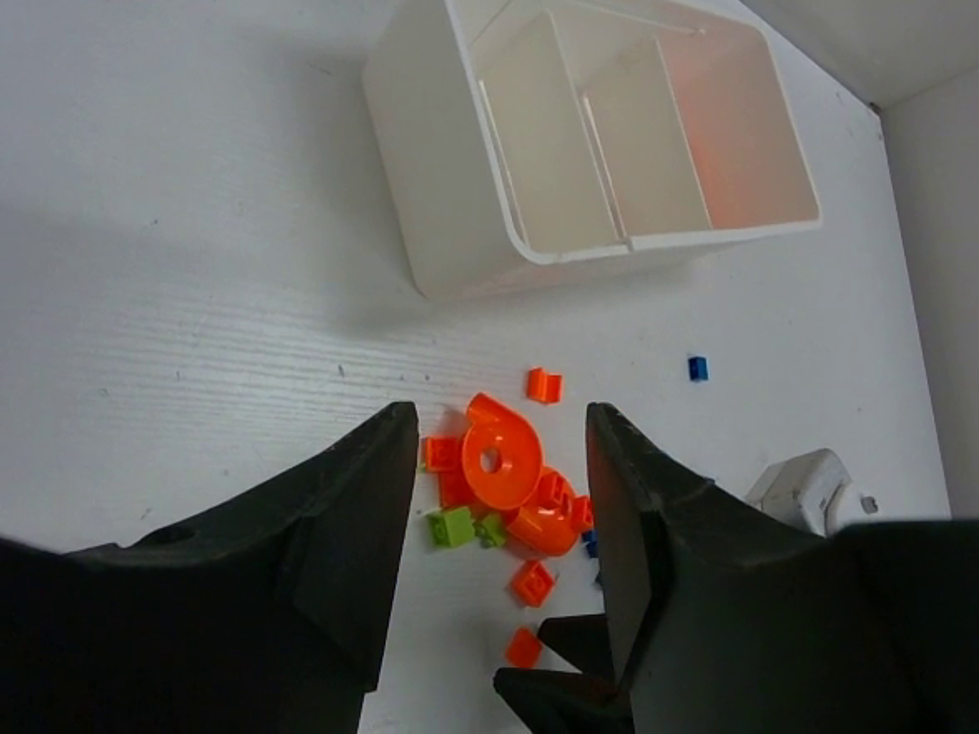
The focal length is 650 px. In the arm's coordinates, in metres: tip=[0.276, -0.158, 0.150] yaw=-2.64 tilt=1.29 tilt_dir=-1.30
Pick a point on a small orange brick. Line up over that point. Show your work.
Small orange brick: at (522, 651)
Spot straight below the gripper: (289, 480)
Gap right in the picture ≈ 0.121 m
Gap up in the picture ≈ -0.074 m
Picture right, in the arm's axes = (cos(yaw), sin(yaw)) = (cos(-2.64), sin(-2.64)) = (-0.877, -0.481)
Picture up, in the arm's axes = (-sin(yaw), cos(yaw)) = (0.481, -0.877)
Move = gap right × picture right + gap up × picture up = 0.121 × (-0.877, -0.481) + (-0.074) × (0.481, -0.877) = (-0.142, 0.007) m
Goal = tip + move = (0.276, -0.158) + (-0.142, 0.007) = (0.134, -0.151) m
Length of the move = √((-0.142)² + 0.007²) = 0.142 m
Lined up to begin with (within 0.02 m)? 0.142 ≥ 0.02, so no
